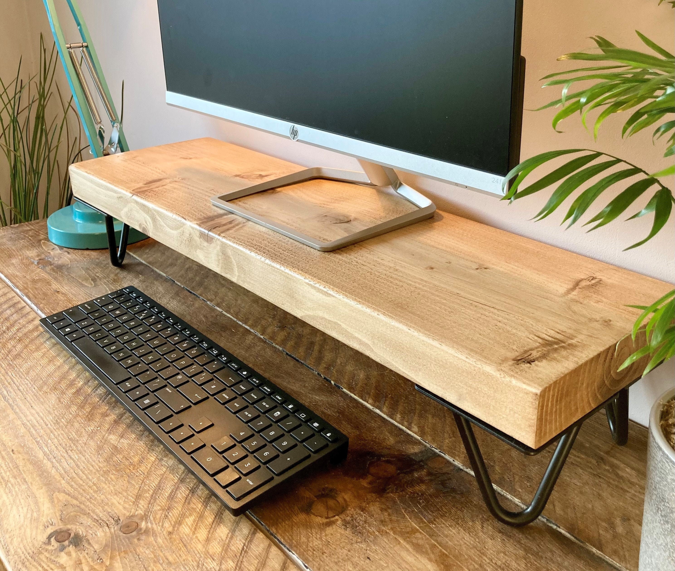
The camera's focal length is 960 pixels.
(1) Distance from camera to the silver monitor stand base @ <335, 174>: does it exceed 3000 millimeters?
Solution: Nope.
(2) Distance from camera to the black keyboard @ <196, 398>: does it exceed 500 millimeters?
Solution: Yep.
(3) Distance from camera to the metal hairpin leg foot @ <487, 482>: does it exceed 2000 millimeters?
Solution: Nope.
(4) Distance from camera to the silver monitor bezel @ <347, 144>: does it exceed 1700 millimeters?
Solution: Nope.
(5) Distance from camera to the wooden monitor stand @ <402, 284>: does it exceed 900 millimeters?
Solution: Yep.
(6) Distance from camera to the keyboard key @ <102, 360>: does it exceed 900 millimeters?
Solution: Yep.
